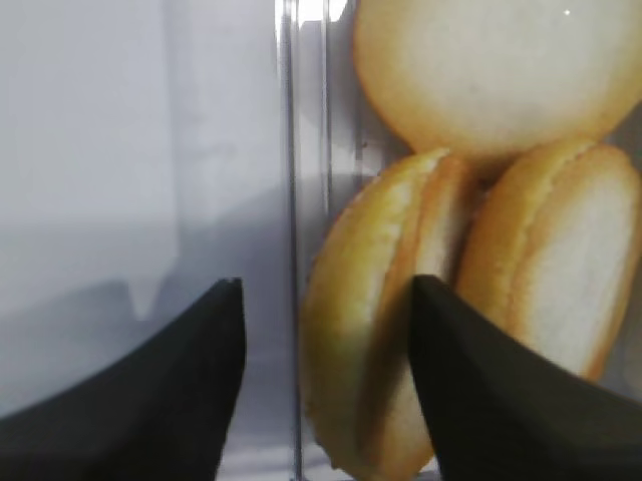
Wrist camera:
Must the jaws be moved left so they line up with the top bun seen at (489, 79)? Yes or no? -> no
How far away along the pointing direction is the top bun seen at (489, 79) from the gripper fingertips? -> 4.9 centimeters
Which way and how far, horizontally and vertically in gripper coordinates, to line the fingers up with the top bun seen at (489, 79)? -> right by 4.9 centimeters, up by 5.5 centimeters
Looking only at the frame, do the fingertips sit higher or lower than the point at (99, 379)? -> higher
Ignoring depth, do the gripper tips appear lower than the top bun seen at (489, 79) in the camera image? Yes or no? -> yes
